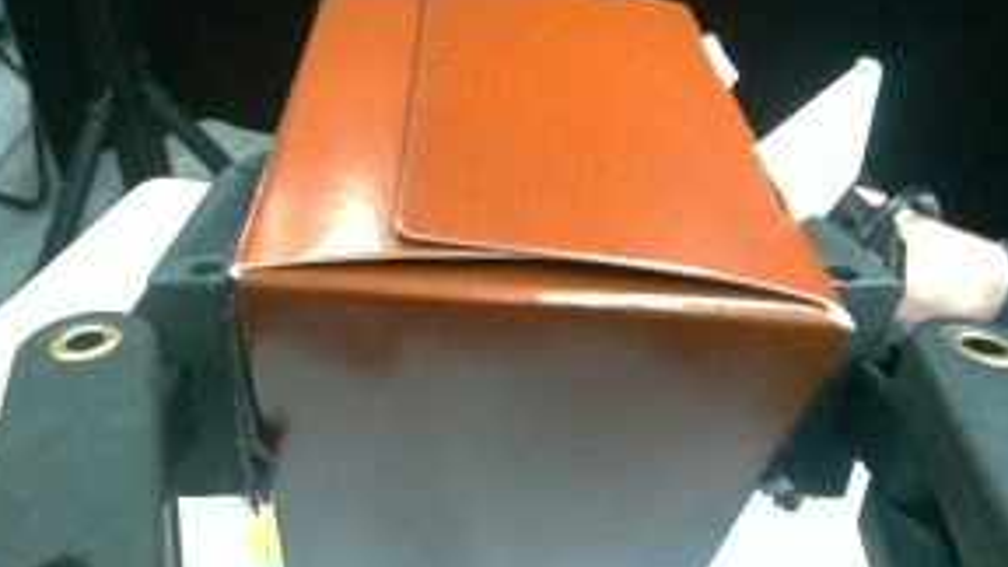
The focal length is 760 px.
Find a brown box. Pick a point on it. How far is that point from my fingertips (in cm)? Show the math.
Where the fingertips would meet: pixel (481, 233), depth ≈ 11.4 cm
Brown box: pixel (544, 316), depth ≈ 6.6 cm
Ahead = object depth - fingertip depth = 6.6 - 11.4 = -4.8 cm
Right of the fingertips ≈ 0.2 cm
Down from the fingertips ≈ 0.4 cm
Distance = sqrt(ahead^2 + right^2 + down^2) = sqrt((-4.8)^2 + 0.2^2 + 0.4^2) = 4.8 cm
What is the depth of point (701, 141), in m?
0.085
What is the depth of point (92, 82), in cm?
148.3
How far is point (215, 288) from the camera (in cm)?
7.5
